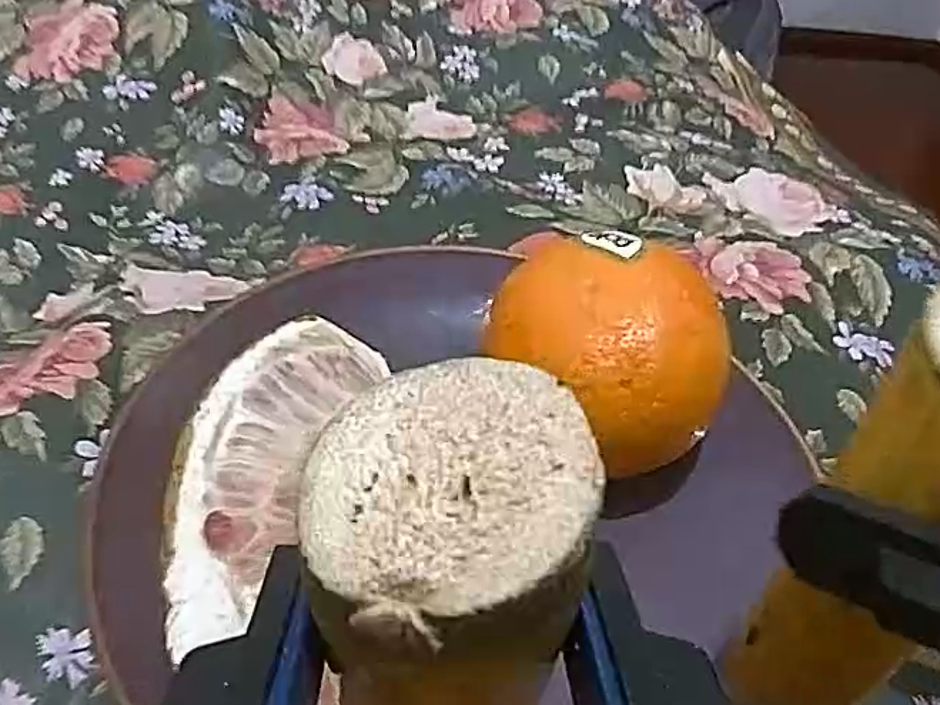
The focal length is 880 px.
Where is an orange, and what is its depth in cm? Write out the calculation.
Location: (608, 311)
Opposite edges: (532, 254), (707, 425)
Size in the image = √((707 - 532)² + (425 - 254)²) = 245 px
Physical size ≈ 6.4 cm
Distance from the camera = focal length · physical size / size in the image = 880 · 6.4 / 245 = 23.0 cm
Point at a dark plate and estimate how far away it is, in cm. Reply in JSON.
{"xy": [688, 531], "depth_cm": 23.1}
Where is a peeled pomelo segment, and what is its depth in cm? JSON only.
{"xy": [251, 434], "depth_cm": 21.2}
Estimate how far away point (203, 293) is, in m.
0.309
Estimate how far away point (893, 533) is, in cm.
12.2
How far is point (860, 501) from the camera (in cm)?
12.9
